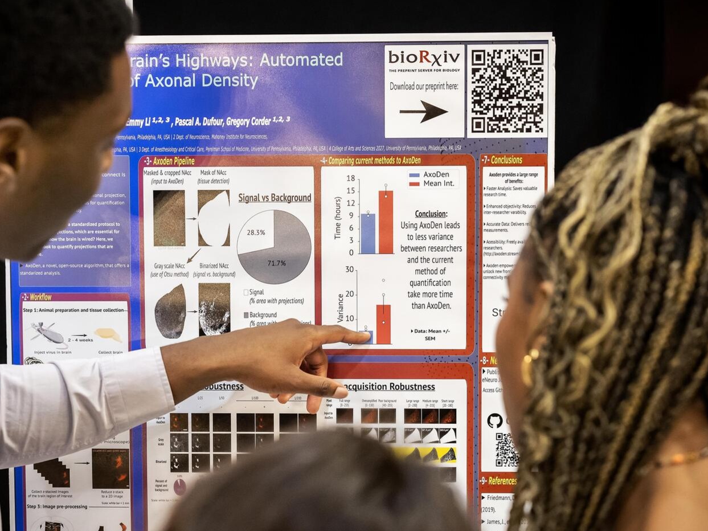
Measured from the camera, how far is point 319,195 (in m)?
1.93

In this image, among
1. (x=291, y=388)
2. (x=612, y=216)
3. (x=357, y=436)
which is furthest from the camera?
(x=291, y=388)

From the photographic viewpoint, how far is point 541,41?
1892mm

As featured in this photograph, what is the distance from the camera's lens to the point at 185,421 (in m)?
1.95

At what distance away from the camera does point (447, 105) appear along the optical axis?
1917mm

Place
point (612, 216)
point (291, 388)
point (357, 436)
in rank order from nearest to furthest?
point (357, 436), point (612, 216), point (291, 388)

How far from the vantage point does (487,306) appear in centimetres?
194

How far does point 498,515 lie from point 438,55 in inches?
37.0

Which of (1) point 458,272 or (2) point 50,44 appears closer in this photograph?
(2) point 50,44

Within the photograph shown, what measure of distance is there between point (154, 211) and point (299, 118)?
35cm

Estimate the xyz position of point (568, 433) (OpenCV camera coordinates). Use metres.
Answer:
(0.25, 0.20, 1.12)

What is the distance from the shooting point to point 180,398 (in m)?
1.84

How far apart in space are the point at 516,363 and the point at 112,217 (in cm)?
101

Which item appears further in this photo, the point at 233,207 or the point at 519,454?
the point at 233,207

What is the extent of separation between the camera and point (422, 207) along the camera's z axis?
1.93 metres

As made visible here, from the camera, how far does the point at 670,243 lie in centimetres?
110

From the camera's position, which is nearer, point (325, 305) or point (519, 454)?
point (519, 454)

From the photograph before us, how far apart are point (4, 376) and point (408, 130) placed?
0.91 meters

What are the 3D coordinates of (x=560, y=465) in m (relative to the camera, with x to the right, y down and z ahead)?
(0.24, 0.24, 1.14)

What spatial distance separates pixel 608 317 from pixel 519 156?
2.92 feet

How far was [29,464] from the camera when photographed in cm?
186

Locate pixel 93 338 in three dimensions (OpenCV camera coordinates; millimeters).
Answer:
(-535, 149, 1941)

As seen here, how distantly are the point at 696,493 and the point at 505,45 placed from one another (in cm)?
107
